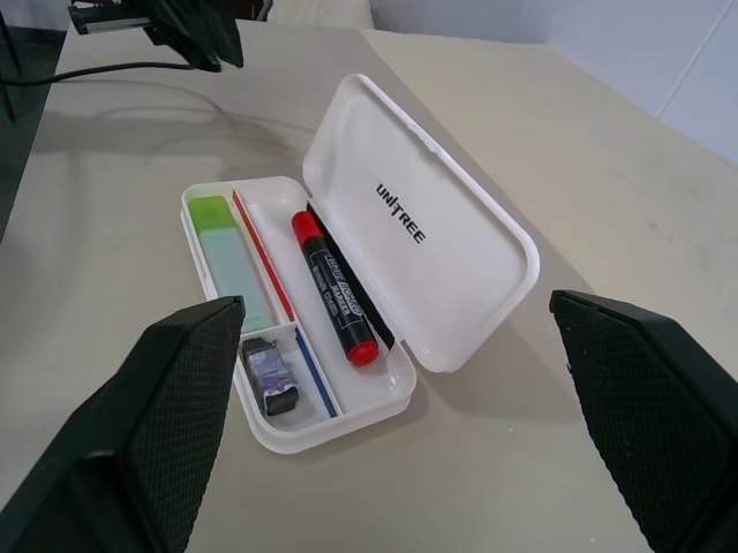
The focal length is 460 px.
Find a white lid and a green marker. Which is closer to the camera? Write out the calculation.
White lid: pixel (442, 259), depth ≈ 25.2 cm
Green marker: pixel (232, 267), depth ≈ 28.6 cm
Compare the depths: 25.2 < 28.6
Closer: white lid
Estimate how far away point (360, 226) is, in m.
0.309
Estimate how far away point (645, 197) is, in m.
0.508
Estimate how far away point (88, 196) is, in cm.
32.9
